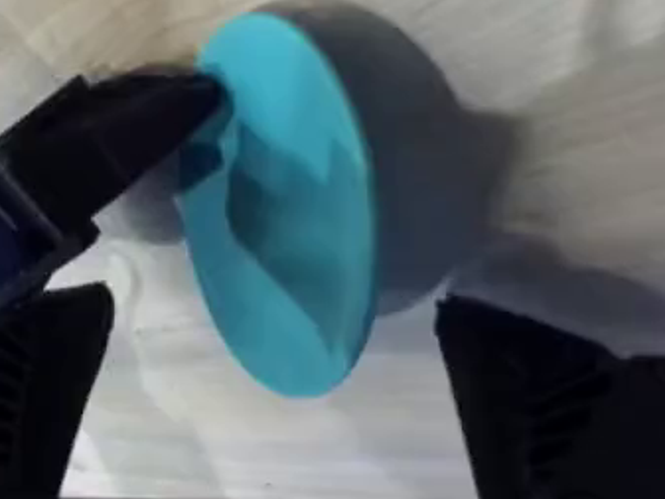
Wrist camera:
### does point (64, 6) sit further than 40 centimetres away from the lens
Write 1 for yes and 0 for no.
0

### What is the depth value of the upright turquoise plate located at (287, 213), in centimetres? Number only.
21.4

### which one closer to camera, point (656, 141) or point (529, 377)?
point (529, 377)

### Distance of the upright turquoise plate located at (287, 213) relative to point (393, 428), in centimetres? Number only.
10.7

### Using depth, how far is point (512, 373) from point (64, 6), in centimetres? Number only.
20.5

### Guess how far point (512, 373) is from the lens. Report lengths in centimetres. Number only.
15.1

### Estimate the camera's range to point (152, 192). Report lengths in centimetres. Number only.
28.2

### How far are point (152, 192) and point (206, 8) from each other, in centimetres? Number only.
8.4

